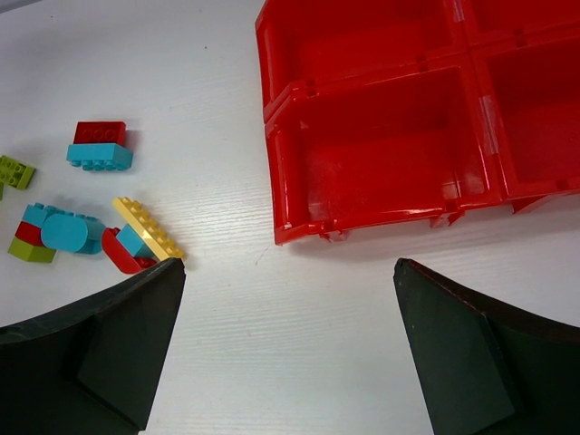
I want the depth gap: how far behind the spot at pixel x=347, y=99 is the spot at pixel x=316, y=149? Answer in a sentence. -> It's 6.5 cm farther away.
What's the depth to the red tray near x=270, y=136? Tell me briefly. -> Roughly 33.4 cm from the viewpoint.
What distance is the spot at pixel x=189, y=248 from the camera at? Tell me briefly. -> Somewhere near 37.8 cm.
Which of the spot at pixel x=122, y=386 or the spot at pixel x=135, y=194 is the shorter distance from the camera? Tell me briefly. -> Should be the spot at pixel x=122, y=386.
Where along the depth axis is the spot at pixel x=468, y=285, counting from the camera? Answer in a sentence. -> I'd estimate 30.9 cm.
